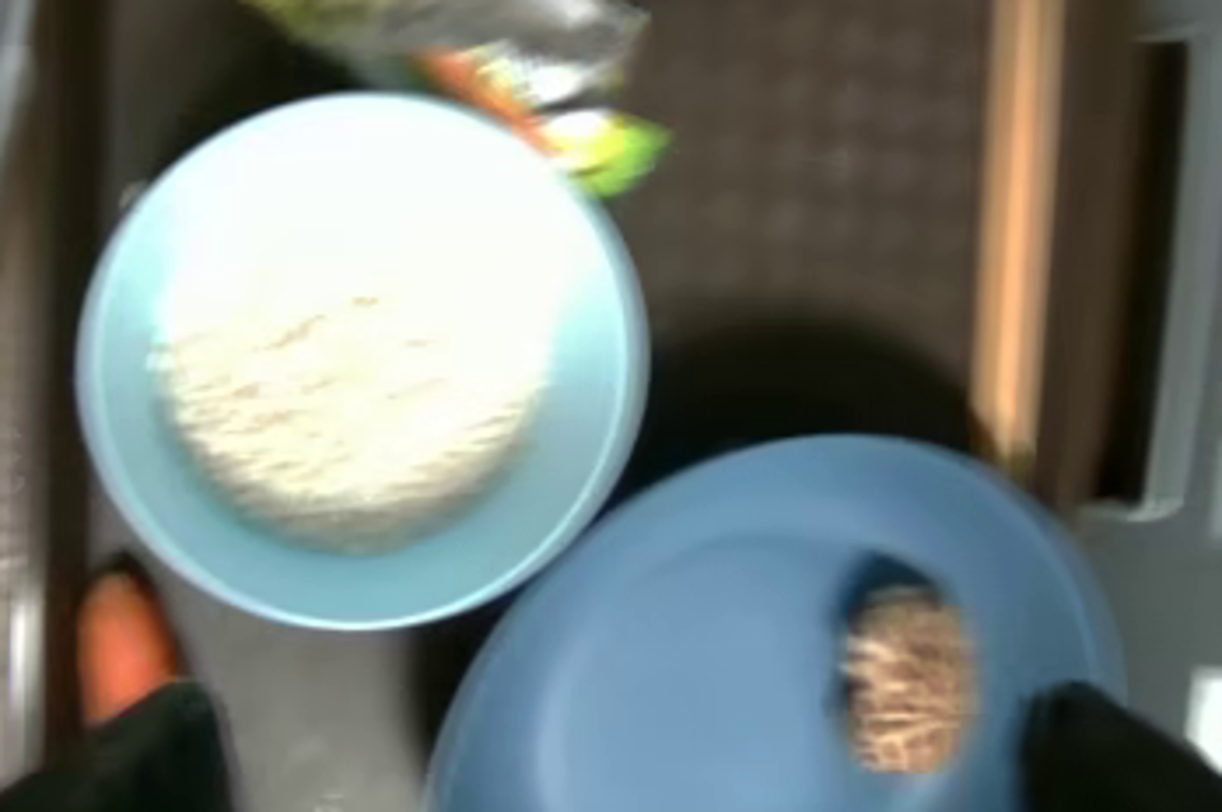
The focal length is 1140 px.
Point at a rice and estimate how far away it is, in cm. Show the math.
Pixel: (355, 344)
Edge pixels: (346, 547), (359, 225)
Span in the image = √((359 - 346)² + (547 - 225)²) = 322 px
Real span ≈ 7.9 cm
Distance from the camera = focal length · real span / span in the image = 1140 · 7.9 / 322 = 28.0 cm
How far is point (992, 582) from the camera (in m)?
0.335
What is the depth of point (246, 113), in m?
0.276
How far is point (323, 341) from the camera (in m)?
0.279
